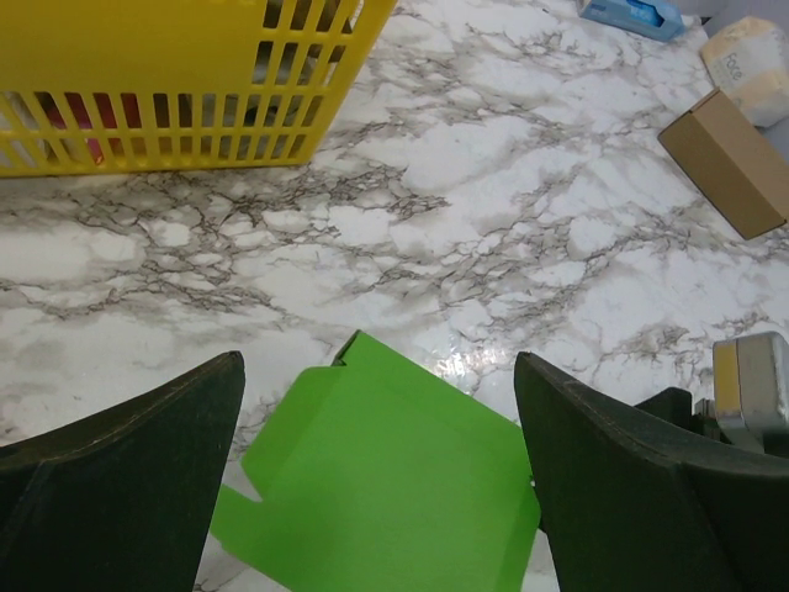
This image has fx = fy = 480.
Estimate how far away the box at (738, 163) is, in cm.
61.5
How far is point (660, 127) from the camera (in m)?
0.646
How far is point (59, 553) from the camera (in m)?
0.069
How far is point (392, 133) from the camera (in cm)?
49.4
